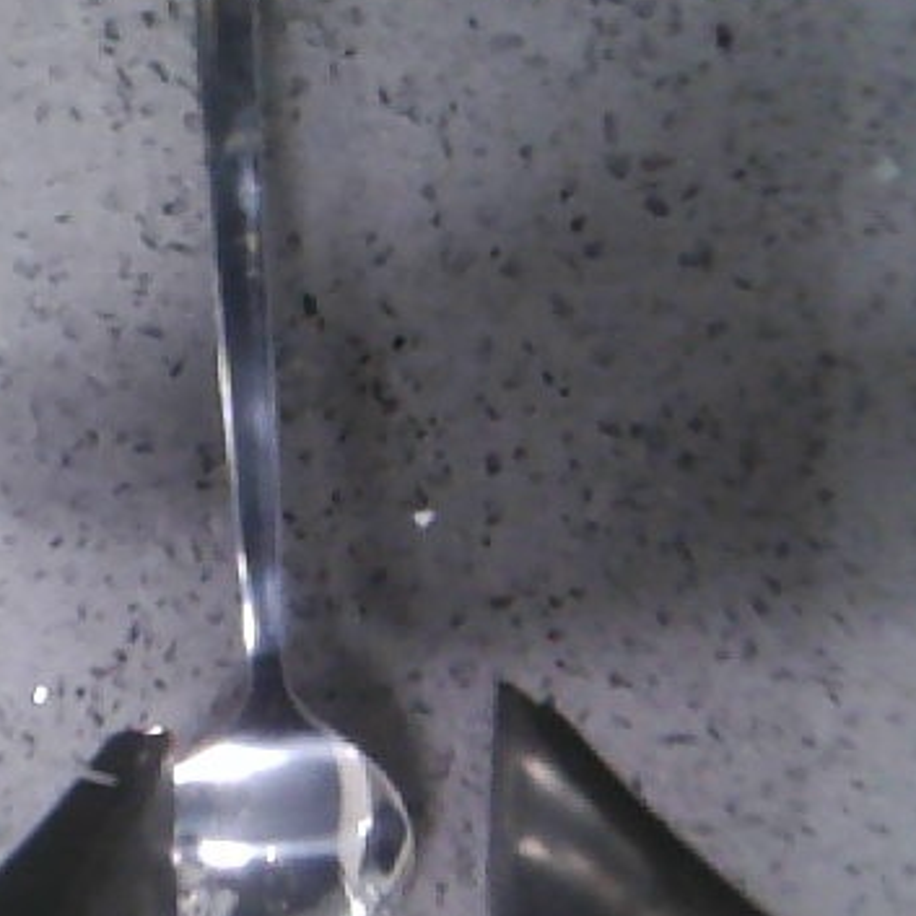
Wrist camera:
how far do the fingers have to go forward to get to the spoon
0.050 m
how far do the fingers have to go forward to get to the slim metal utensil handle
0.055 m
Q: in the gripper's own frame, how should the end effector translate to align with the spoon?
0.007 m to the left; 0.037 m down
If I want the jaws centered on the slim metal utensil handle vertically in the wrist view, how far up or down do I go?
0.008 m up
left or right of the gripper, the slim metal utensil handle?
Left
